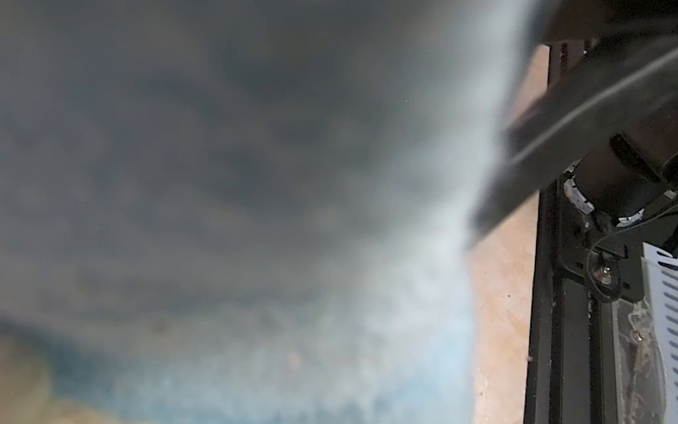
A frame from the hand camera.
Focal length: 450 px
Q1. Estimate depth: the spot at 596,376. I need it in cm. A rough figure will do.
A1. That's 40 centimetres.

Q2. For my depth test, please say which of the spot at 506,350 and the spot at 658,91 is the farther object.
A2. The spot at 506,350 is the more distant one.

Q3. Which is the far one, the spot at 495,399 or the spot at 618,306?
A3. The spot at 618,306 lies farther out.

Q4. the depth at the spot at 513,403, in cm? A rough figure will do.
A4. 37 centimetres, roughly.

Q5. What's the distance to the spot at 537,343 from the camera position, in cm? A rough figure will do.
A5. 40 centimetres or so.

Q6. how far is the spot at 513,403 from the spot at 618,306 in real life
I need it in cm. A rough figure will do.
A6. About 13 centimetres, straight-line.

